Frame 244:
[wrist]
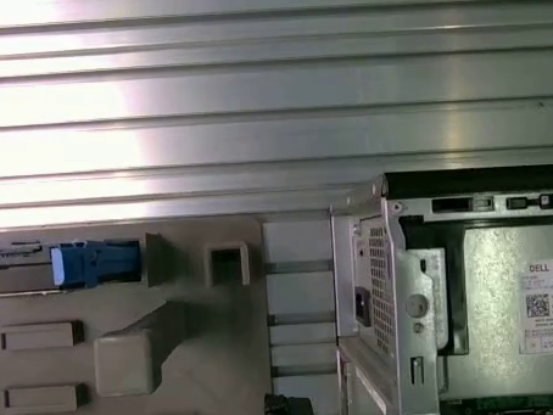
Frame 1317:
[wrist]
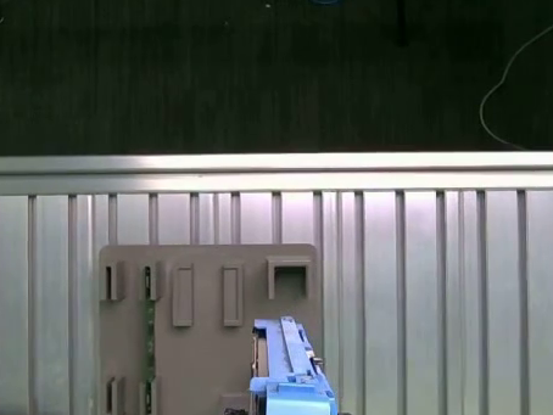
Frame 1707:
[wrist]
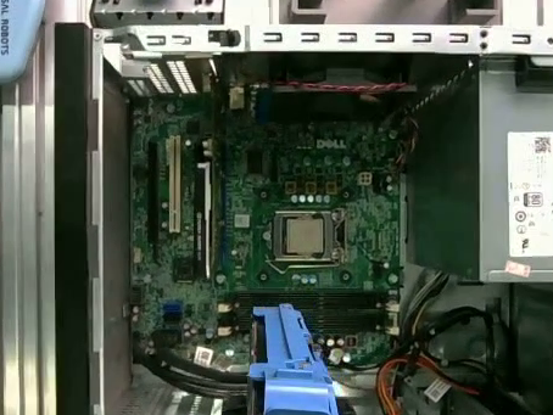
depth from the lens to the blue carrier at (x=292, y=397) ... 12 centimeters.
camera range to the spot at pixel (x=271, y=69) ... 31 centimeters.
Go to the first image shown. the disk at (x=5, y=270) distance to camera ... 21 centimeters.
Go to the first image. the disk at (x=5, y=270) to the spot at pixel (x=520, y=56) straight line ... 39 centimeters.
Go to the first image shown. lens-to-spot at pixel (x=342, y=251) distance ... 36 centimeters.
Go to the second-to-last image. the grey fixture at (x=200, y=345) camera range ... 44 centimeters.
